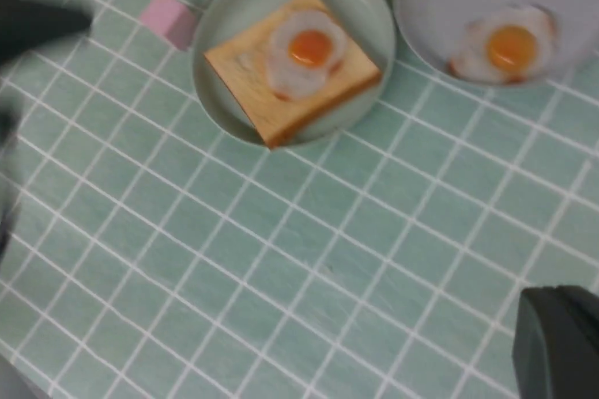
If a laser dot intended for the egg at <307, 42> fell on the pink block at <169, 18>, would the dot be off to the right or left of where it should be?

left

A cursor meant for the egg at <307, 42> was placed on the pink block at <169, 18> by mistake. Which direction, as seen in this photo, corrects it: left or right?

right

